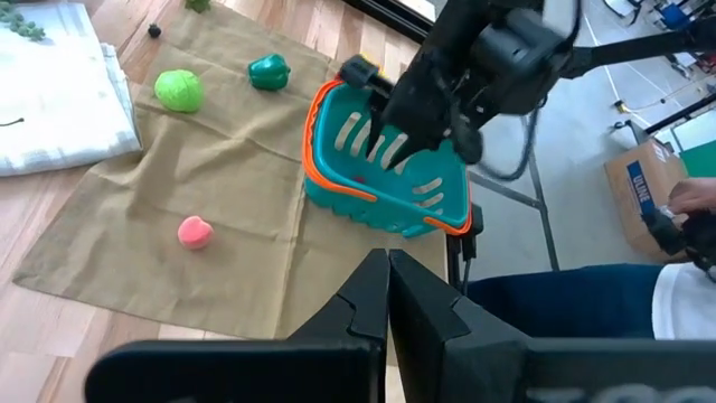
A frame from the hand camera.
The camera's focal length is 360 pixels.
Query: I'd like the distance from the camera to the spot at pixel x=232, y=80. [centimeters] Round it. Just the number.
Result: 49
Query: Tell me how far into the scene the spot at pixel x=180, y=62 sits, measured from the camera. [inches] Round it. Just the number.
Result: 18
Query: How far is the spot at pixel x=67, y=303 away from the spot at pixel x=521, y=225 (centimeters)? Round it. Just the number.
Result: 221
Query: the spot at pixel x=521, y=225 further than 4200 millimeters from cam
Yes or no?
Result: no
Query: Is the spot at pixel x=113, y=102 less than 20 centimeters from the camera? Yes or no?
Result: no
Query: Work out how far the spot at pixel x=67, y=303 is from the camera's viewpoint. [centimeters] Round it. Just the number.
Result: 31
